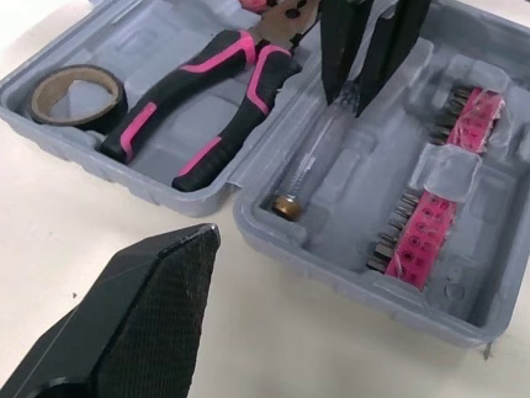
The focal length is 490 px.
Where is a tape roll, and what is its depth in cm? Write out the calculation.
Pixel: (54, 85)
Endpoints: (35, 89), (127, 104)
Span in pixels = √((127 − 35)² + (104 − 89)²) = 93 px
Physical span ≈ 4.4 cm
Distance from the camera = focal length × physical span ÷ span in pixels = 490 × 4.4 ÷ 93 = 23.2 cm
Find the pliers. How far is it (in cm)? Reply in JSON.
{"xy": [268, 44], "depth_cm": 26.1}
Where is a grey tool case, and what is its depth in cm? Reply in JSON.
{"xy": [147, 26], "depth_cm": 26.9}
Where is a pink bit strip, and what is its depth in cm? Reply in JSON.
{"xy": [144, 115], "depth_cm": 22.1}
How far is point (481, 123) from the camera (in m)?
0.245
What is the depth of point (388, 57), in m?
0.200
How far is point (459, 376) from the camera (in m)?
0.190
